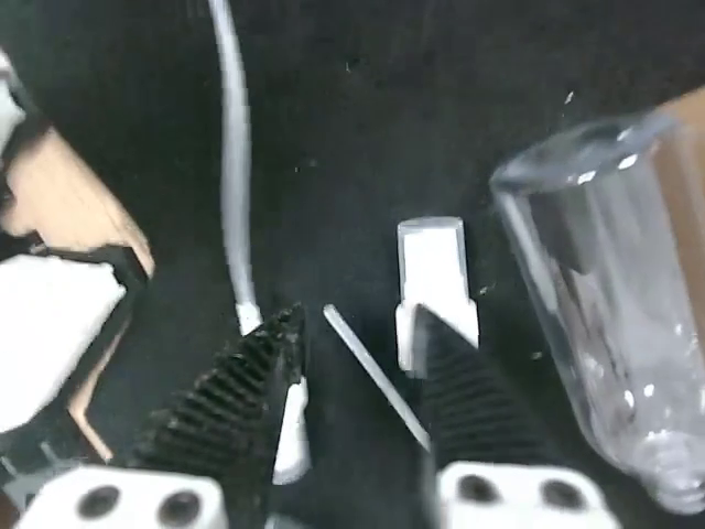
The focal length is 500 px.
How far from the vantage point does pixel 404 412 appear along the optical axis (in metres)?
0.165

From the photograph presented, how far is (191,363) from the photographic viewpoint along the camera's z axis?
16.4 centimetres

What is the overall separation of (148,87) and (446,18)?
3.25 inches

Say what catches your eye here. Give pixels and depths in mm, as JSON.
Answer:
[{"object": "long white tube", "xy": [232, 165], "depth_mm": 144}]

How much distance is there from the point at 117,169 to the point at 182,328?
5.3cm

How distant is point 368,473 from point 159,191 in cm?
11.6

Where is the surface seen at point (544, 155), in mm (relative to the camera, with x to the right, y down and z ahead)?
(49, -25, 125)

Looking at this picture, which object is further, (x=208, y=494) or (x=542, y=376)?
(x=542, y=376)

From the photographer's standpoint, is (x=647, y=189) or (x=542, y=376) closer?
(x=647, y=189)

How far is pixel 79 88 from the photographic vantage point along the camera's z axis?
13.9 centimetres

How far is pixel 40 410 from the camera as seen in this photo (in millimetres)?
157

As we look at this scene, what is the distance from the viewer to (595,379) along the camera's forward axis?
0.433ft

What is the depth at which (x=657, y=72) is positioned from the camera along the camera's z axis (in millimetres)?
132

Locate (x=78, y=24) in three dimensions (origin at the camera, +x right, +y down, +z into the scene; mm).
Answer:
(-72, -62, 134)

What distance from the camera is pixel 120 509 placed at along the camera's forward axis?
7.1 cm

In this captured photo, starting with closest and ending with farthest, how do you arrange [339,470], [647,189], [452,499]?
[452,499]
[647,189]
[339,470]

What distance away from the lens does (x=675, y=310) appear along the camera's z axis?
0.386 ft

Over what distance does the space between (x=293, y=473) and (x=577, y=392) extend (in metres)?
0.097
